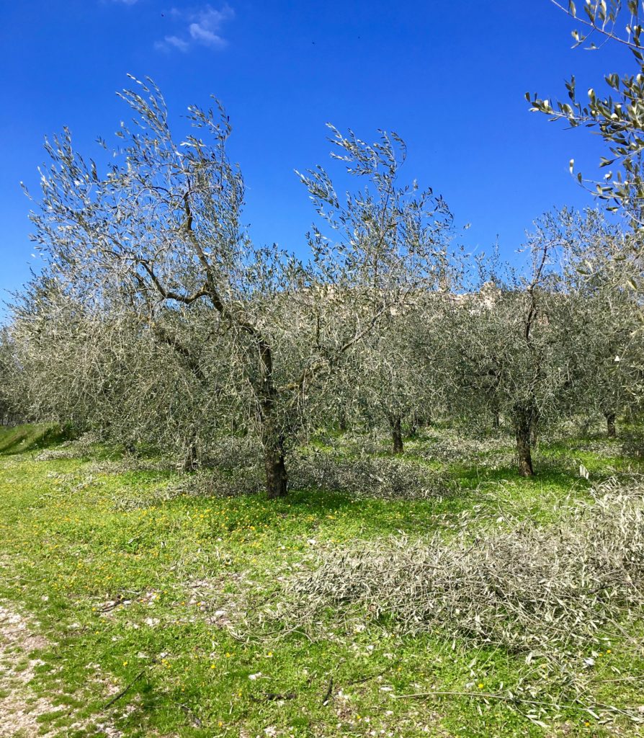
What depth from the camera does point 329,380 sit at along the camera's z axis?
12.4 m

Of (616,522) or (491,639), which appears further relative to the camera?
(616,522)

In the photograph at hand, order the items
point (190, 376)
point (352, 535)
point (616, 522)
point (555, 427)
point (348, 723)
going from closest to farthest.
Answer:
point (348, 723) → point (616, 522) → point (352, 535) → point (190, 376) → point (555, 427)

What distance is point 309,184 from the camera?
12398 mm

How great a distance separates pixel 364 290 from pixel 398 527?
234 inches

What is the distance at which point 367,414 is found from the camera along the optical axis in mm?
13422

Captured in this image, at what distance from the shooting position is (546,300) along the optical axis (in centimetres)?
1563

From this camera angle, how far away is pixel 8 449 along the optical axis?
27266 mm

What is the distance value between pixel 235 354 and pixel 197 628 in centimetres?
629

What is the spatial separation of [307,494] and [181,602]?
6.40 m

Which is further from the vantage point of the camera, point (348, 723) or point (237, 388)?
point (237, 388)

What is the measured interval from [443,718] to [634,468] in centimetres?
1454

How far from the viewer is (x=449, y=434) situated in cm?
2411

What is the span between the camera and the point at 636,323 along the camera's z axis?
1235 cm

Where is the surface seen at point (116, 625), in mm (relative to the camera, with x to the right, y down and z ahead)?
(-3058, 3818, 7203)

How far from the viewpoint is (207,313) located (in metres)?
12.8

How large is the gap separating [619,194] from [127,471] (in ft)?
59.8

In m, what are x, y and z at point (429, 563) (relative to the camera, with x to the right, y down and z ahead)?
(1.63, 2.95, 7.33)

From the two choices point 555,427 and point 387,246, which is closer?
point 387,246

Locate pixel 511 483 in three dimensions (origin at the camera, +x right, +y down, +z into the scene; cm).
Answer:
(589, 358, 1510)

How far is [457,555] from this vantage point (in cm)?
751

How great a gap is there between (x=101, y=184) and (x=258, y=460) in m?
8.43

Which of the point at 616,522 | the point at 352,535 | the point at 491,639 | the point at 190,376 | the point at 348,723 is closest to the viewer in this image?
the point at 348,723
